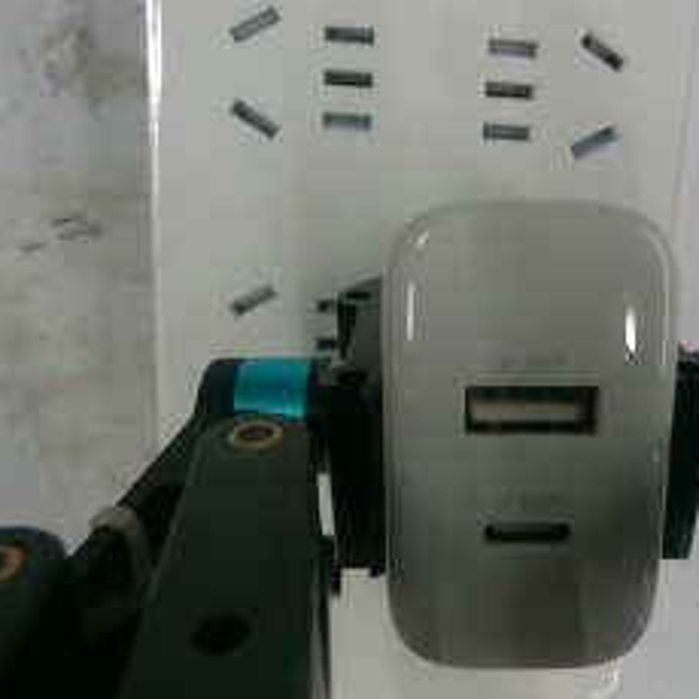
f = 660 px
Q1. Find the white USB charger. Give the pixel, then the depth in cm.
A1. column 527, row 457, 8.4 centimeters

